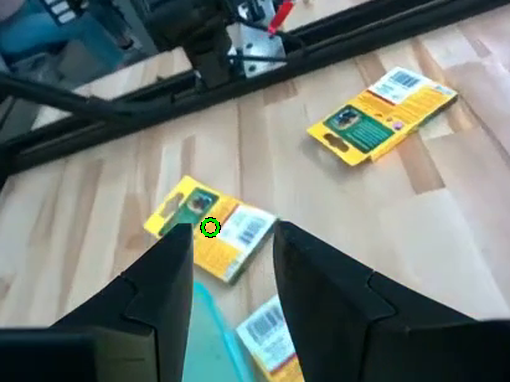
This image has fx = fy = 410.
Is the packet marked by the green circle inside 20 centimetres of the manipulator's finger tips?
No.
